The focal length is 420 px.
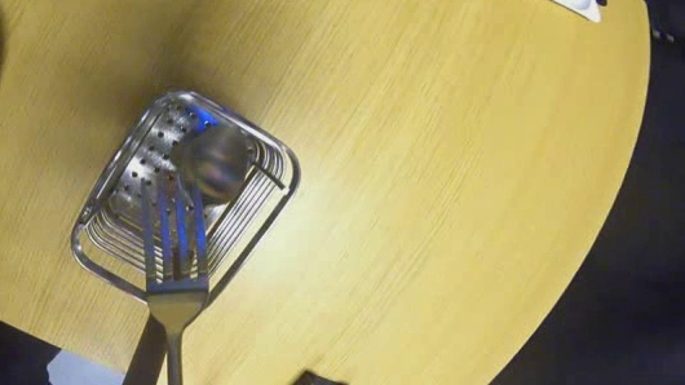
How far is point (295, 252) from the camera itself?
305mm

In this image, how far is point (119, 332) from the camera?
275 millimetres

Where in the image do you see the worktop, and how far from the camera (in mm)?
(380, 136), 305 mm

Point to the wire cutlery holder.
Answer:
(122, 247)

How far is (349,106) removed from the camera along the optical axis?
293 millimetres

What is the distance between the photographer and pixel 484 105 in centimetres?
32.7

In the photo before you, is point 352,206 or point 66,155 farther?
point 352,206

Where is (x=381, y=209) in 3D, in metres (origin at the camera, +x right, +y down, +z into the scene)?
(0.030, 0.014, 0.318)

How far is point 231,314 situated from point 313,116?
17.8 centimetres

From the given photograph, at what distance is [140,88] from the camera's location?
0.245 metres

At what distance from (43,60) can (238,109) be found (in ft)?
0.453

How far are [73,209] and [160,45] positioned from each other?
143 mm

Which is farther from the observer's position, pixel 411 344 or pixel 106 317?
pixel 411 344

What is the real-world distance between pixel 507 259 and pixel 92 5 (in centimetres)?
39.7

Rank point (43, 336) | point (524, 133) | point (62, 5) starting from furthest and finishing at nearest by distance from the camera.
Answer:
1. point (524, 133)
2. point (43, 336)
3. point (62, 5)

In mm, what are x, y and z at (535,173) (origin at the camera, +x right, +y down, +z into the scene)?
(179, -26, 357)

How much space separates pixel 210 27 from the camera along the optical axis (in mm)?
253

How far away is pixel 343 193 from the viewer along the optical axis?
306 mm

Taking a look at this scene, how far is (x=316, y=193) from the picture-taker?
0.299m
